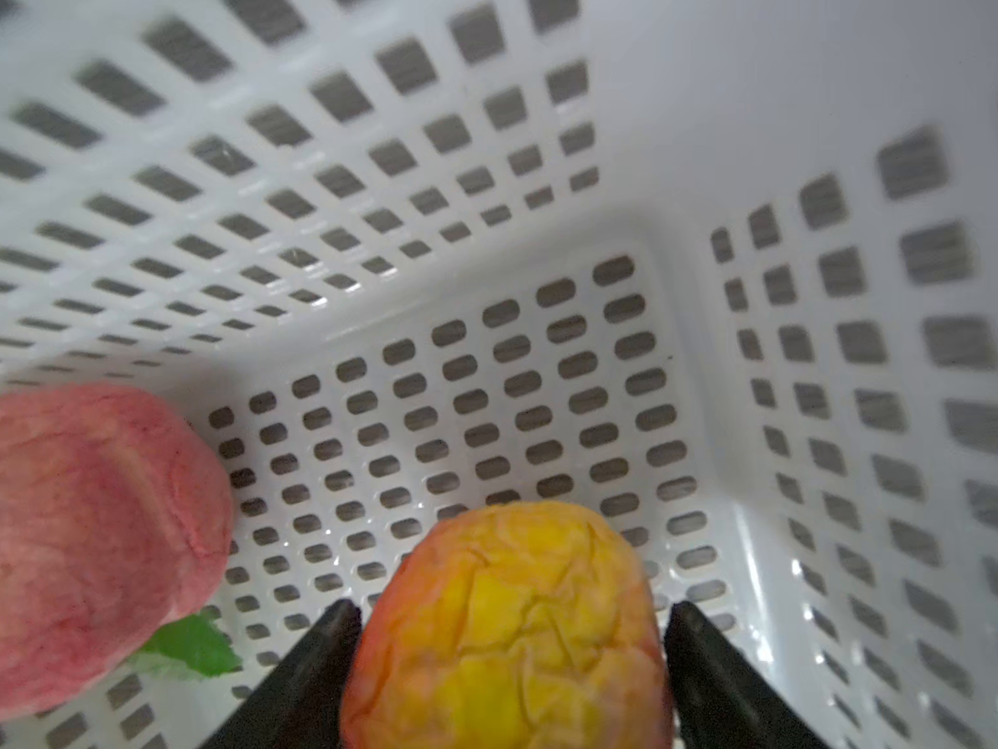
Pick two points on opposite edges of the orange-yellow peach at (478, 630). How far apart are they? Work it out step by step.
Physical size ≈ 5.4 cm
Opposite edges: (364, 630), (658, 630)
Size in the image = 658 − 364 = 294 px
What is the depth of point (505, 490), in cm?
12.7
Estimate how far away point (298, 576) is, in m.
0.141
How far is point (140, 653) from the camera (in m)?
0.129
